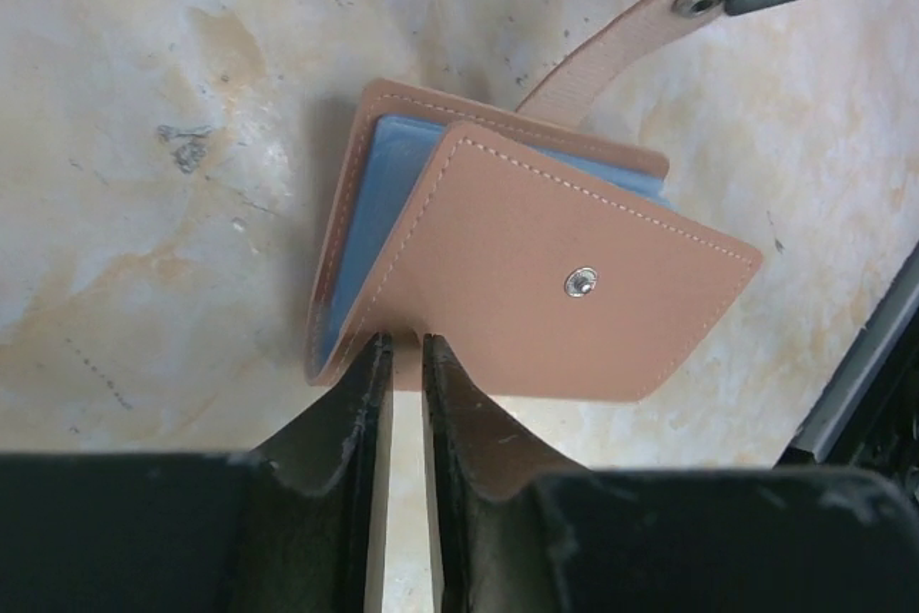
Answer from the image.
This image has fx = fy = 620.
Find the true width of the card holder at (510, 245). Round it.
7 centimetres
